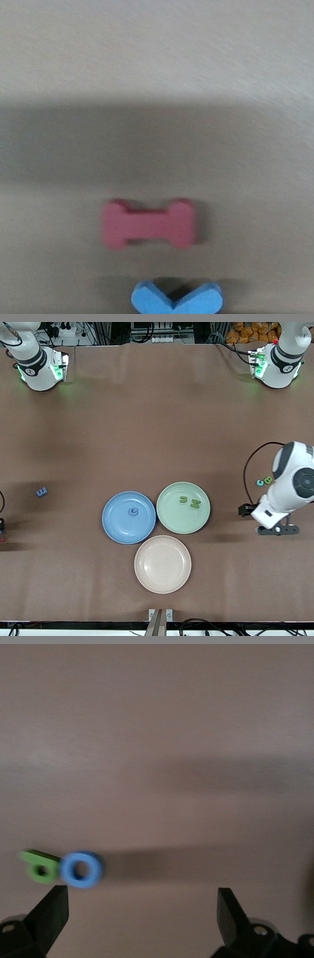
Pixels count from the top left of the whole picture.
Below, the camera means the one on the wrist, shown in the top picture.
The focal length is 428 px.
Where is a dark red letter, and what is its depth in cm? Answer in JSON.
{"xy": [151, 225], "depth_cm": 14.8}
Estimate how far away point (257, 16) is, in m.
0.144
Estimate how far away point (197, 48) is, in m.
0.146
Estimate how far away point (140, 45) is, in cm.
14.6
